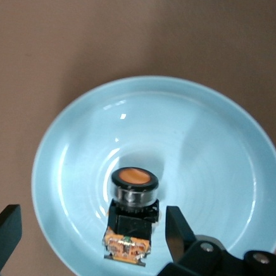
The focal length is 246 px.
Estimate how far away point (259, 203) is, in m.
0.177
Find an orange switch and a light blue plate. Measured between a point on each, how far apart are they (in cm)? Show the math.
Orange switch: at (133, 215), depth: about 17.5 cm
Light blue plate: at (170, 125), depth: about 18.1 cm
Gap in the image plane: about 7.0 cm
Depth gap = 18.1 - 17.5 = 0.6 cm
Straight-line distance = sqrt(gap in the image plane^2 + depth gap^2) = sqrt(7.0^2 + 0.6^2) = 7.0 cm
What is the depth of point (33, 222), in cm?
23.0
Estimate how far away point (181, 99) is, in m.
0.171
